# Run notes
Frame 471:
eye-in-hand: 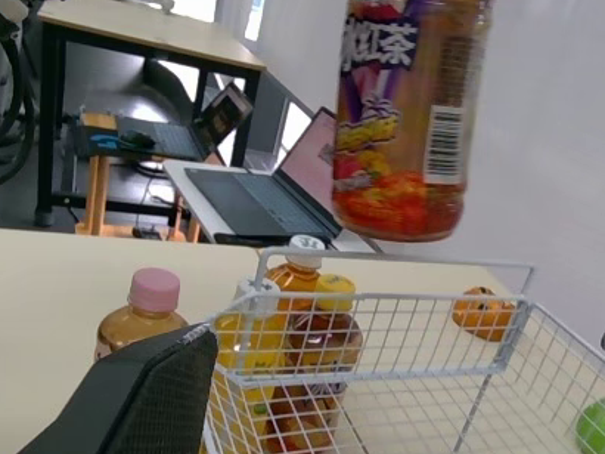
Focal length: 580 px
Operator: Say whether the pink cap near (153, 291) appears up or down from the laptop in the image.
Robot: Down
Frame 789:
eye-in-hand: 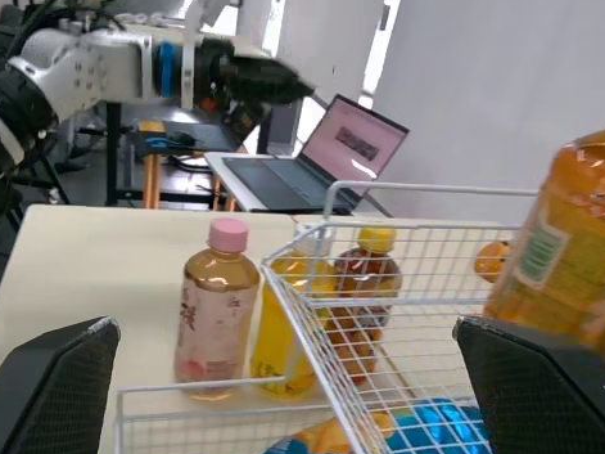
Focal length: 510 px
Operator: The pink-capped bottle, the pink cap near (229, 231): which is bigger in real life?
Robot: The pink-capped bottle
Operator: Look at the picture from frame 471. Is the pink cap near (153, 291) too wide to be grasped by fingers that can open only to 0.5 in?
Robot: Yep
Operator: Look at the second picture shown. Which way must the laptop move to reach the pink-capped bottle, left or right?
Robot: Left
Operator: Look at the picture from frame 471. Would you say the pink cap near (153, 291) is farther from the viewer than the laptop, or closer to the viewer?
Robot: Closer
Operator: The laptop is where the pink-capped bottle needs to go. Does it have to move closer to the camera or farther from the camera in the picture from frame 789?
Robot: Farther
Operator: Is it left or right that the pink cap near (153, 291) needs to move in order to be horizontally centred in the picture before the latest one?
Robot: Right
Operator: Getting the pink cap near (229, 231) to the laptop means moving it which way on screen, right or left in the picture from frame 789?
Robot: Right
